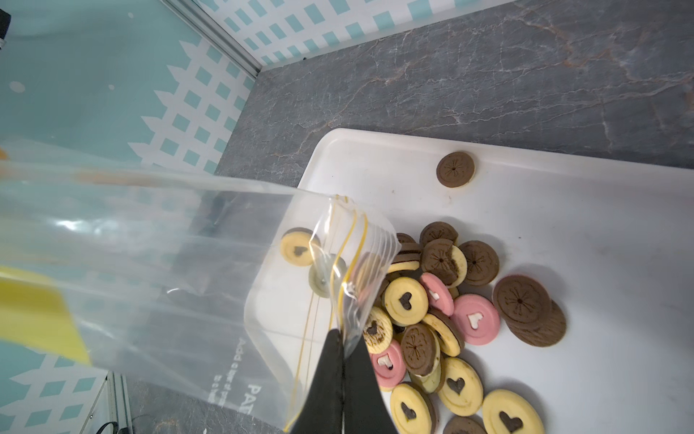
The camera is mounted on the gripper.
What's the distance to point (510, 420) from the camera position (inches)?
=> about 5.7 in
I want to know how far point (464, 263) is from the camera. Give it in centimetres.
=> about 17.4 cm
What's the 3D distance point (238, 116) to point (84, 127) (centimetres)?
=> about 30.7 cm
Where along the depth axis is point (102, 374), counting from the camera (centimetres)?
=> about 57.4 cm
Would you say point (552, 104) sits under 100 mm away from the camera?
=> nope
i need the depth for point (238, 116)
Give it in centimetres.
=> about 66.9 cm
